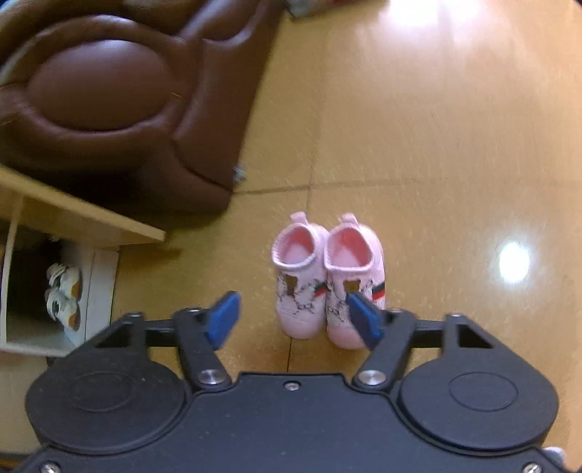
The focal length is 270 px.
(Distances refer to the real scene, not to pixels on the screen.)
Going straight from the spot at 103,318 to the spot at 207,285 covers 37.2 centimeters.
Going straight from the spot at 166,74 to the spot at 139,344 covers 36.7 centimeters.
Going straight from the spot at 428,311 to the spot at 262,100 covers 48.9 centimeters.
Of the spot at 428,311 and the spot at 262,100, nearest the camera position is the spot at 428,311.
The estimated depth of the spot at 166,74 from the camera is 29.3 centimeters.
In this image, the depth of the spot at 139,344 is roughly 6.8 centimeters.
